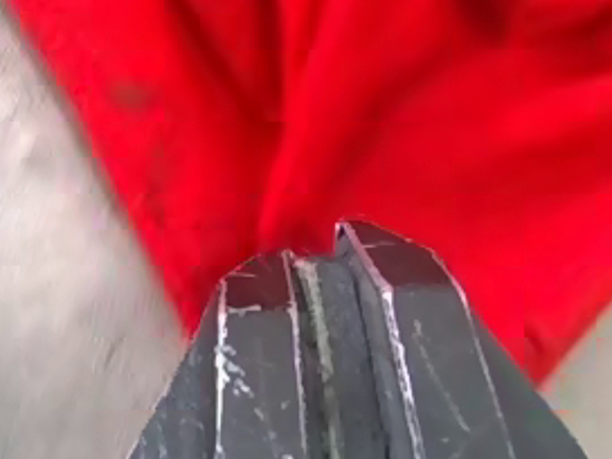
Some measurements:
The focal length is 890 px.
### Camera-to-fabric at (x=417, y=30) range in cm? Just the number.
11.6

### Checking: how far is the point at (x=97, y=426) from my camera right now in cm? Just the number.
9.2

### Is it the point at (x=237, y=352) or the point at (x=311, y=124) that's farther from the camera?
point at (x=311, y=124)

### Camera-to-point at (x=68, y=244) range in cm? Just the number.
9.8

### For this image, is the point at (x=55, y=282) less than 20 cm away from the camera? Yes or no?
yes

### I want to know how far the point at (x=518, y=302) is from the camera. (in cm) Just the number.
11.4

